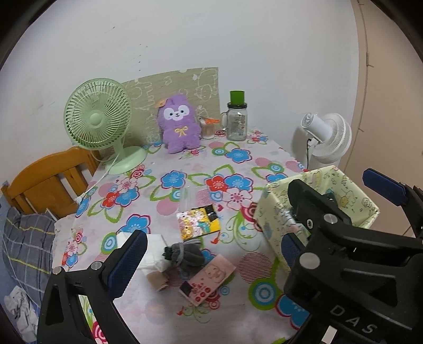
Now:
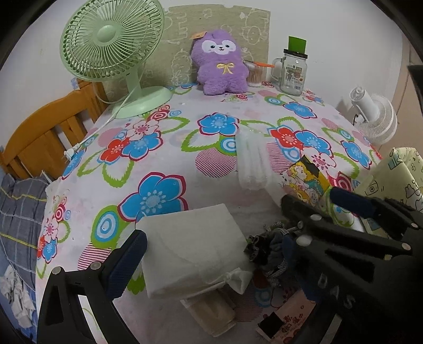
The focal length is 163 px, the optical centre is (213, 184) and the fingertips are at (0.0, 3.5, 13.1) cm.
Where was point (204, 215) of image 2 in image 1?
[151, 237]
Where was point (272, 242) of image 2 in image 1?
[173, 249]
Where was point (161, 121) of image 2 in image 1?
[139, 178]
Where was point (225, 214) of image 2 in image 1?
[159, 237]
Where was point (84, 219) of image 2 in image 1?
[95, 241]
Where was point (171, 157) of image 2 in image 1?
[144, 204]
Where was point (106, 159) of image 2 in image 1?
[106, 205]
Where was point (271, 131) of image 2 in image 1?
[206, 180]
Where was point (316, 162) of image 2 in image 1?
[233, 199]
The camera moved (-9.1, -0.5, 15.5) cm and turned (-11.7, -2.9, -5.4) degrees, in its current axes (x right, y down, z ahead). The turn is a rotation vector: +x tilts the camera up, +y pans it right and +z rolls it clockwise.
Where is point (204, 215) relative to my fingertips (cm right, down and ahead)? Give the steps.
Same point in image 1: (151, 237)
Lens distortion: too large to triangulate
Estimated depth: about 13.8 cm
Right of the camera = (x - centre x) * depth / focal length = (204 - 213) * 13.8 / 163 = -0.8 cm
Down from the camera = (y - centre y) * depth / focal length = (215 - 184) * 13.8 / 163 = 2.6 cm
From the fingertips = (right, down, depth) - fingertips = (-0.8, 2.6, 13.8) - (0.0, 3.5, 13.1) = (-0.8, -0.9, 0.7) cm
If I closed now, would that point be between the fingertips? maybe
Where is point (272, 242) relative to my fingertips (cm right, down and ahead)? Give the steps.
Same point in image 1: (173, 249)
Lens distortion: too large to triangulate
Estimated depth: about 11.3 cm
Right of the camera: about 4.5 cm
Down from the camera: about 4.4 cm
From the fingertips = (right, down, depth) - fingertips = (4.5, 4.4, 11.3) - (0.0, 3.5, 13.1) = (4.5, 0.9, -1.8) cm
If I closed now, would that point be between the fingertips? maybe
